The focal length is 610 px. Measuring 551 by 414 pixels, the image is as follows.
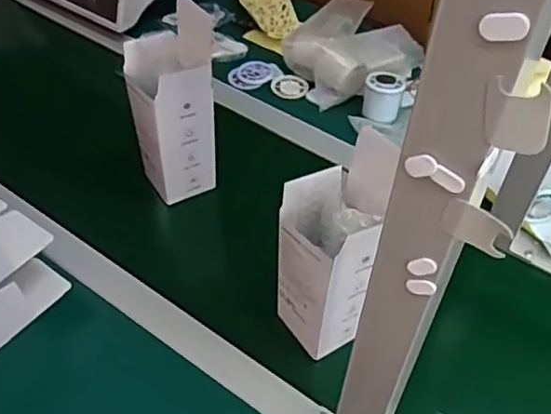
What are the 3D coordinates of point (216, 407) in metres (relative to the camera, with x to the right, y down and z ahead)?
(-0.073, 0.247, 0.746)

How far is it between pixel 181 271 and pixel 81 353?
0.293 metres

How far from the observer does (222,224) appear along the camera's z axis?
0.940 m

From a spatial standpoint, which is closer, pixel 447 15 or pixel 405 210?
pixel 447 15

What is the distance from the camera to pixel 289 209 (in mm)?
562

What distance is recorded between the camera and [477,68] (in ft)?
0.786

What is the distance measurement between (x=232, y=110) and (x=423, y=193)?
62.2 cm

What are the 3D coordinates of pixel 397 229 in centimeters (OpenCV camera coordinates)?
(6.5, 1.2, 32.3)

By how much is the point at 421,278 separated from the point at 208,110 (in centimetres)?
43.7

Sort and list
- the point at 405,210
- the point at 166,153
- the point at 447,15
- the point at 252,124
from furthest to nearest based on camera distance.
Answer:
the point at 252,124 → the point at 166,153 → the point at 405,210 → the point at 447,15

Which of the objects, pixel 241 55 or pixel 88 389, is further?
pixel 241 55

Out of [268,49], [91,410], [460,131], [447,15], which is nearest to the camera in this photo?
[447,15]

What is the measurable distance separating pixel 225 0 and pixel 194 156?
0.482 m

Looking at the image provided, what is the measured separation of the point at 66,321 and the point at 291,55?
0.507 metres

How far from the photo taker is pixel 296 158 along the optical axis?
0.934m

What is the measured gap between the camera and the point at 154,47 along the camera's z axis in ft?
2.247

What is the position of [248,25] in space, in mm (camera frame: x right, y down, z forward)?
(-45, -310, 1045)

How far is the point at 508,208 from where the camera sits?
69.6 centimetres

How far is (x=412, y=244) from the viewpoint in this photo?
0.323 m

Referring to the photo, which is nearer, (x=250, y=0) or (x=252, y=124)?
(x=252, y=124)

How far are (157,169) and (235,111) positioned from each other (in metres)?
0.188

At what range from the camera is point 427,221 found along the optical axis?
305mm

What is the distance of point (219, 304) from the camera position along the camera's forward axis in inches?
37.86
